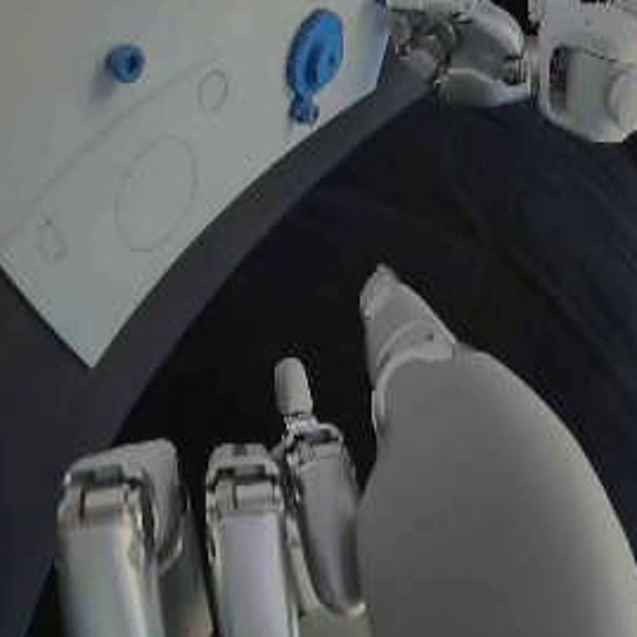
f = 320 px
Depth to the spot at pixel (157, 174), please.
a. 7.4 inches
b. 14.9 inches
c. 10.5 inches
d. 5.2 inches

a

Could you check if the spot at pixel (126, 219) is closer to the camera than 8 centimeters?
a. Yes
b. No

b

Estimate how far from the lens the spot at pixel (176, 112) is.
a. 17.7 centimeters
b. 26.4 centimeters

a

